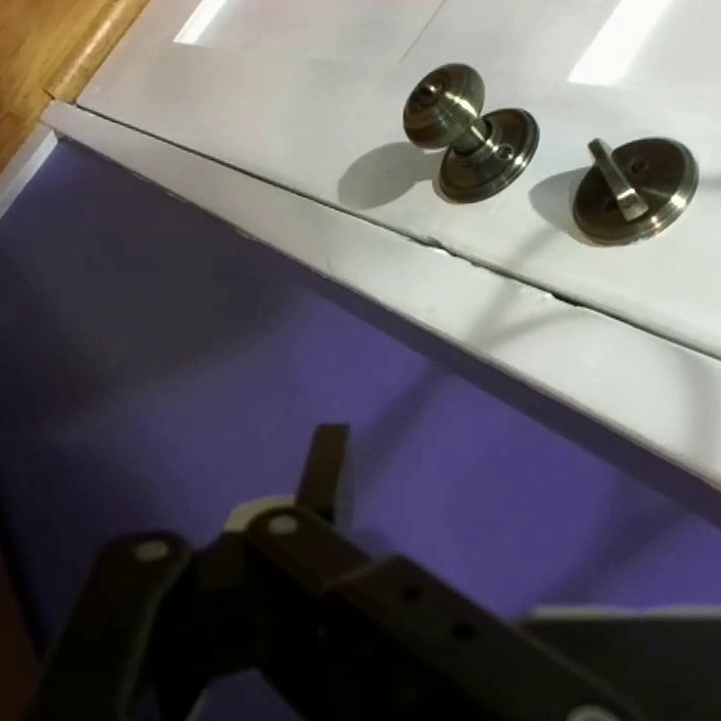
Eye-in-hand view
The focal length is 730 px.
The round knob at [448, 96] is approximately 43 mm in width.
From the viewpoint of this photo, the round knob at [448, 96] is 395 mm away.
